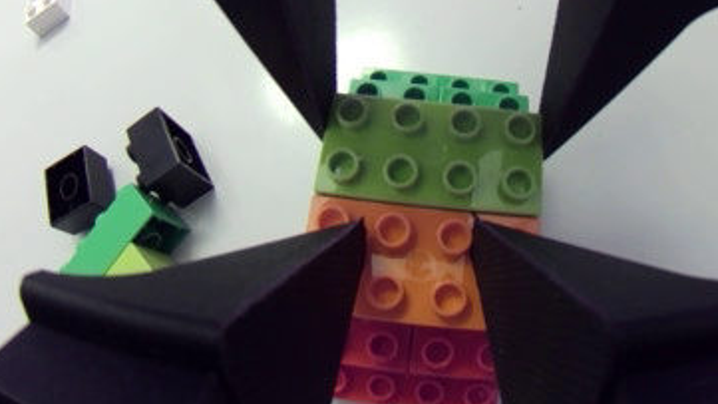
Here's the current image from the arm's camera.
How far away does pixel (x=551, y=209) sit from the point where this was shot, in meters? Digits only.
0.17
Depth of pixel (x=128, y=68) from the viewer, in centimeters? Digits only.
22
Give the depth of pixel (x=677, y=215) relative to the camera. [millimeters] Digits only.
159
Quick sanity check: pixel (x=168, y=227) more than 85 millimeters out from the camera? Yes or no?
Yes.
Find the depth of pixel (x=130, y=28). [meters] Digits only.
0.23
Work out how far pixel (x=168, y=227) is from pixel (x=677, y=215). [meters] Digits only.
0.22
